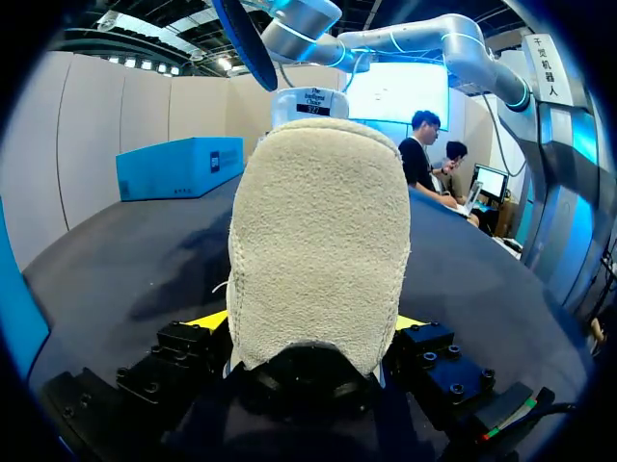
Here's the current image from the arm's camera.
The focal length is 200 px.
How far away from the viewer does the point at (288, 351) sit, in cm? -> Around 6.1 cm
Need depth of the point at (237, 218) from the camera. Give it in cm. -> Around 6.7 cm
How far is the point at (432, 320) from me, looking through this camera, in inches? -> Around 5.3 in
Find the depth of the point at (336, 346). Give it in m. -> Around 0.063 m
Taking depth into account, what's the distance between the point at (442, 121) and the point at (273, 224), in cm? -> Around 190.3 cm
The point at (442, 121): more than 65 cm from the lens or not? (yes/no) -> Yes
